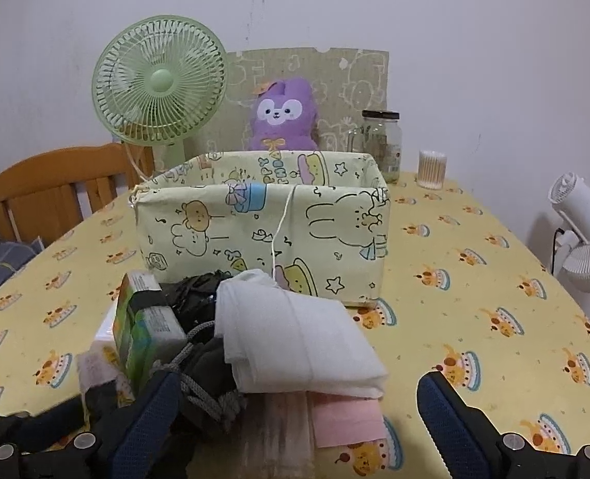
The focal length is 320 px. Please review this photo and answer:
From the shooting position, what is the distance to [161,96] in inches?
16.30

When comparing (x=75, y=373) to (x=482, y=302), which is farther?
(x=482, y=302)

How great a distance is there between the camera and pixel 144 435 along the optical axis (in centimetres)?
7.1

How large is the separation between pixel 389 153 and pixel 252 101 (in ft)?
1.065

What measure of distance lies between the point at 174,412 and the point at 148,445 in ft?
0.073

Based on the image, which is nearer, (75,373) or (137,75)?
(75,373)

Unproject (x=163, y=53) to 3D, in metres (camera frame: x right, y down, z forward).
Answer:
(-0.196, -0.291, 0.397)

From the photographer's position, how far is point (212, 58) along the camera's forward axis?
1.436 ft

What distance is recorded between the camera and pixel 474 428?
0.066m

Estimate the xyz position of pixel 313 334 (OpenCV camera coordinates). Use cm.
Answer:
(0.9, 4.7, 15.4)

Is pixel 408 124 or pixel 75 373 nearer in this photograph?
pixel 75 373

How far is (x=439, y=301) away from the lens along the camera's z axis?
0.830 feet

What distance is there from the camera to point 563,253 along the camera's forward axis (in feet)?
1.786

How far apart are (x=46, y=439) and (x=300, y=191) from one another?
20.8cm

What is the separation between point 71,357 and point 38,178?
35.87 inches

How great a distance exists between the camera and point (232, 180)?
366mm

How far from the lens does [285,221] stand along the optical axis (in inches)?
8.68

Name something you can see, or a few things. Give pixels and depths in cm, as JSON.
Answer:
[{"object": "cotton-swab pot", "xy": [431, 169], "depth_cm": 56.8}, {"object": "pink cloth", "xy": [347, 418], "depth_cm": 15.2}, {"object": "green tissue pack", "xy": [140, 331], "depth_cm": 15.5}, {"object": "purple plush", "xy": [283, 114], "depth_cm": 59.4}, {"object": "white folded cloth", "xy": [296, 341], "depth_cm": 14.5}, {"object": "green desk fan", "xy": [159, 83], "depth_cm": 40.0}]
